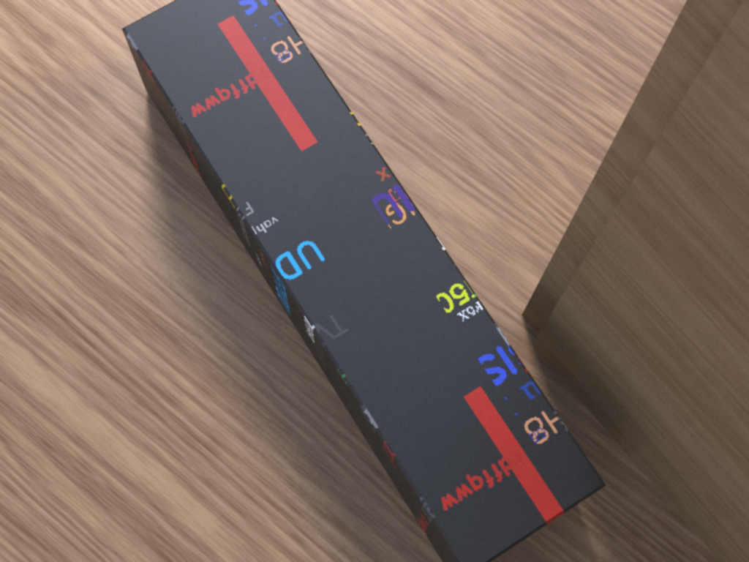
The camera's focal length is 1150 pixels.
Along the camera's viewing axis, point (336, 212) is 12.2 inches out.
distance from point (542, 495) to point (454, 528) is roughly 0.9 inches
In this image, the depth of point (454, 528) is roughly 11.2 inches.
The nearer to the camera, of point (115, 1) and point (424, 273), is point (424, 273).
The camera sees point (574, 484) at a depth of 11.4 inches.
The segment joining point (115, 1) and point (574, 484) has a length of 8.4 inches.
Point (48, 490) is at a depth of 12.9 inches.
